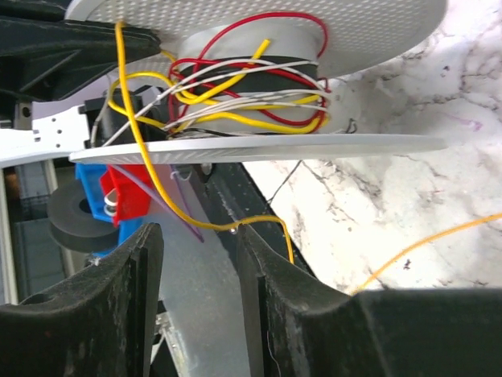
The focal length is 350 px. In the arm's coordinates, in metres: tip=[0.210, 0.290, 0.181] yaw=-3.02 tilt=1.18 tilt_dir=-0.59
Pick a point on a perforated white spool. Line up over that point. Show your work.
Perforated white spool: at (378, 20)
Spot straight below the gripper: (430, 184)
Error right in the image ≈ 0.008 m (measured parallel to the ground, though from here the point appears left of the landing spot)
Error up in the image ≈ 0.092 m
Image right, in the arm's axes = (cos(yaw), sin(yaw)) = (cos(-3.02), sin(-3.02)) = (-0.993, -0.121)
Image up, in the arm's axes = (-sin(yaw), cos(yaw)) = (0.121, -0.993)
Move = error right × image right + error up × image up = 0.008 × (-0.993, -0.121) + 0.092 × (0.121, -0.993) = (0.003, -0.092) m
Target = tip + move = (0.210, 0.290) + (0.003, -0.092) = (0.213, 0.198) m
Length of the move = √(0.003² + (-0.092)²) = 0.092 m
Lined up to begin with (within 0.02 m)? 0.092 ≥ 0.02, so no
